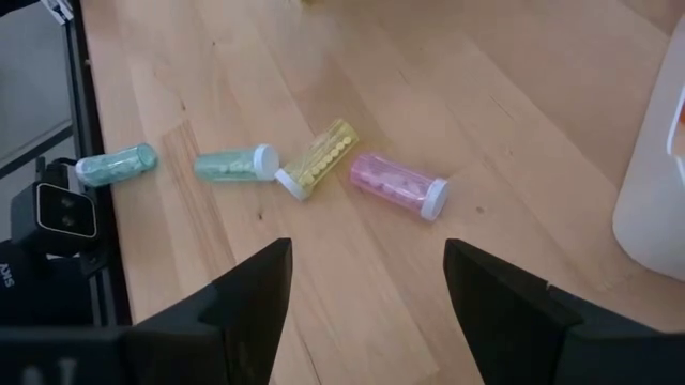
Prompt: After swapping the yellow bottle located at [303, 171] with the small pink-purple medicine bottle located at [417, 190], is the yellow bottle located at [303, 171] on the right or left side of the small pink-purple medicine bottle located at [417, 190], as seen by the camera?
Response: Right

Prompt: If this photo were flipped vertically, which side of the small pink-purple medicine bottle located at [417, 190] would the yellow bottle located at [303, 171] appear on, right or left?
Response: Left

